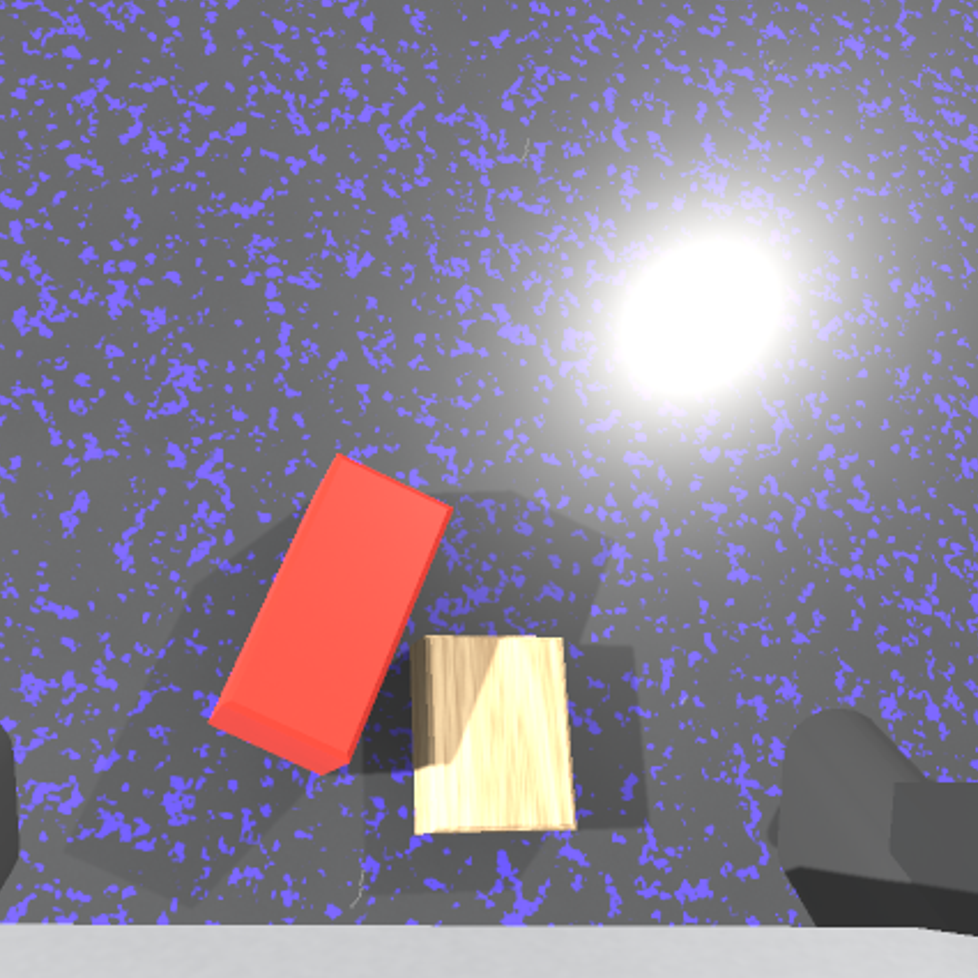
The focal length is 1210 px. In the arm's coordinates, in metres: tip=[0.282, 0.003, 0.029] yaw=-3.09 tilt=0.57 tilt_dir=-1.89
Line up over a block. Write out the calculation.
Block: pixel (332, 617)
Spot straight below the gripper: (263, 834)
Gap right in the picture ~ 0.008 m
Gap up in the picture ~ 0.039 m
Picture right, in the arm's axes = (cos(yaw), sin(yaw)) = (cos(-3.09), sin(-3.09)) = (-0.999, -0.052)
Picture up, in the arm's axes = (-sin(yaw), cos(yaw)) = (0.052, -0.999)
Move = gap right * picture right + gap up * picture up = 0.008 * (-0.999, -0.052) + 0.039 * (0.052, -0.999) = (-0.006, -0.039) m
Target = tip + move = (0.282, 0.003) + (-0.006, -0.039) = (0.276, -0.036) m
Length of the move = sqrt((-0.006)**2 + (-0.039)**2) = 0.039 m
Lined up to begin with (within 0.02 m)? 0.039 >= 0.02, so no
